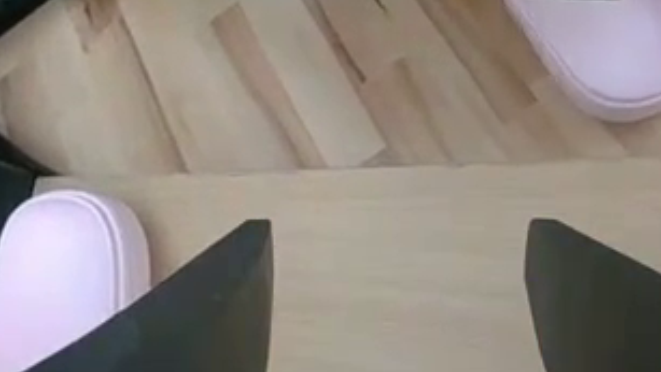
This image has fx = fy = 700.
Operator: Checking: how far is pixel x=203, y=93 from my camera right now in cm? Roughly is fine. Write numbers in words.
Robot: Fifty-four centimetres.
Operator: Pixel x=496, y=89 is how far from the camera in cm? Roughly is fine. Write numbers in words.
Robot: Forty-five centimetres.
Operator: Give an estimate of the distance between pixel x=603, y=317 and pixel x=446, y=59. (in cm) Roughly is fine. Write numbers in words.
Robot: Forty centimetres.
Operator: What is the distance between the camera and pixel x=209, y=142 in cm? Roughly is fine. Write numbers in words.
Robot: Fifty-two centimetres.
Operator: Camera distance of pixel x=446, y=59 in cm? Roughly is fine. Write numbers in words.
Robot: Forty-seven centimetres.
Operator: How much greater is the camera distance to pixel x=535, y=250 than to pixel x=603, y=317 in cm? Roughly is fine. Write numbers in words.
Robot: Two centimetres.
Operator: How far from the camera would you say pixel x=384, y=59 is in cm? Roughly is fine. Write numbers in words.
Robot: Forty-nine centimetres.
